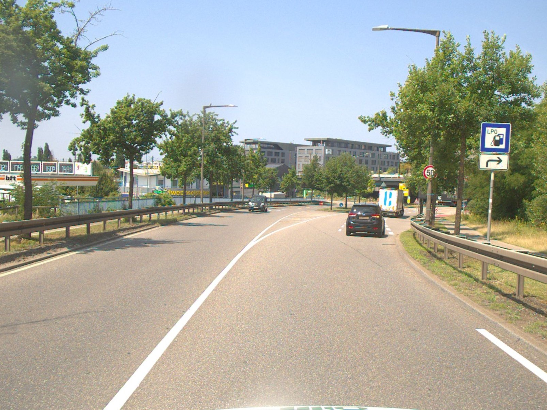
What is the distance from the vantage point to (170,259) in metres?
14.0

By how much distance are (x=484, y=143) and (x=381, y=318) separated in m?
5.78

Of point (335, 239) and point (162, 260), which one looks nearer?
point (162, 260)

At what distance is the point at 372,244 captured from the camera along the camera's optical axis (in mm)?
21308

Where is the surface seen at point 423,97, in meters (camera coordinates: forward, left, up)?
(15.67, -4.31, 2.93)

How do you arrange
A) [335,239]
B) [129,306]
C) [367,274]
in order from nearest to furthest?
1. [129,306]
2. [367,274]
3. [335,239]

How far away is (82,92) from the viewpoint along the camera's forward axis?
654 inches

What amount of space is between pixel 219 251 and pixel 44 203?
1337 centimetres

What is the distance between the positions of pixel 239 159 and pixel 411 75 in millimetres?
39156

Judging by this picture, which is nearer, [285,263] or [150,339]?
[150,339]

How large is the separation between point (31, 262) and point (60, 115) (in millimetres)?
5646

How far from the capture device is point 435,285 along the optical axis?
418 inches

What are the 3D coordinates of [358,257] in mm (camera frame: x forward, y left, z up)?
(15806, -2430, -1428)

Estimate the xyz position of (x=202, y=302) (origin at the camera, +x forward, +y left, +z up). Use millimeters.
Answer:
(8366, 1062, -1404)

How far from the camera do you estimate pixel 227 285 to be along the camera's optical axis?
10083 millimetres

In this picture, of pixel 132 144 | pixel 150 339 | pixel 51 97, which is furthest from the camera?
pixel 132 144

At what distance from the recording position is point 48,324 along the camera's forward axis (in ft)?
22.2

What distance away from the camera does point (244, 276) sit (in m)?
11.1

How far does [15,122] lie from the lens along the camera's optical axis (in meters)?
15.6

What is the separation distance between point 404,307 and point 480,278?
9.52ft

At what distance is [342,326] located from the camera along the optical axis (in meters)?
6.85

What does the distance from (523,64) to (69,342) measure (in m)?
12.8

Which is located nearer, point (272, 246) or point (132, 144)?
point (272, 246)
